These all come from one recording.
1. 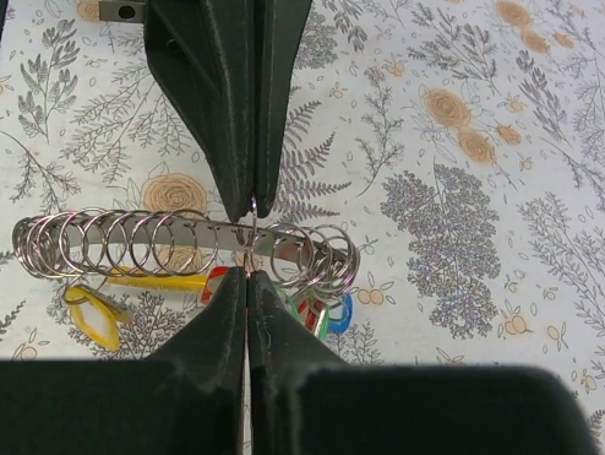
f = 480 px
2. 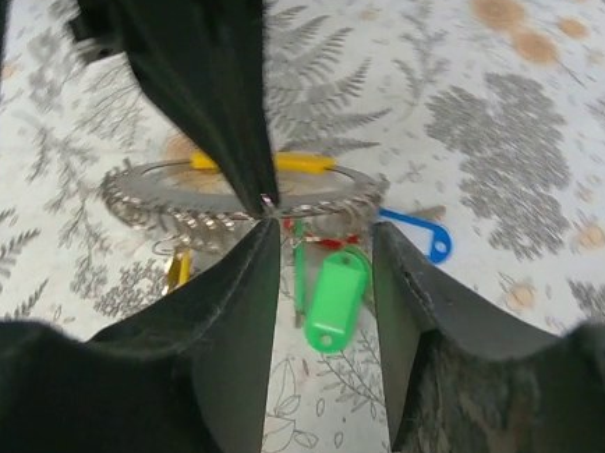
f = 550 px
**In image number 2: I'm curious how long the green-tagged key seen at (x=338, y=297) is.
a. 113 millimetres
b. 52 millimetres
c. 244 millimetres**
b.

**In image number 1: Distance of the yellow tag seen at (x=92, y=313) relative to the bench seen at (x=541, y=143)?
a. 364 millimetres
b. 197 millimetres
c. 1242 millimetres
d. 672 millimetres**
a.

